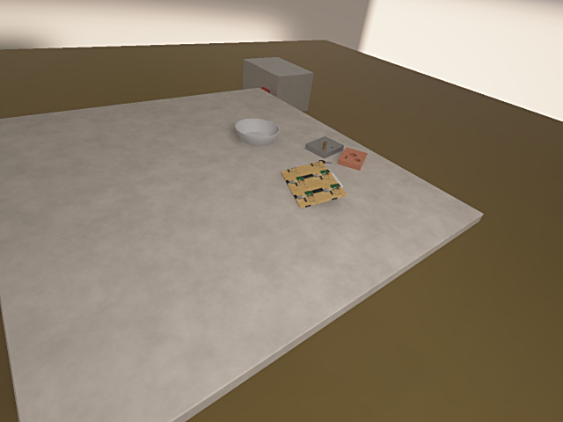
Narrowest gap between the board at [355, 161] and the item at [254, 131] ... 8.4 in
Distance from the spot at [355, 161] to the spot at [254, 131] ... 14.5 in
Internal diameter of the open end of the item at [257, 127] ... 5.6 in
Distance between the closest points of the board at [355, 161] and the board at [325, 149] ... 0.4 in
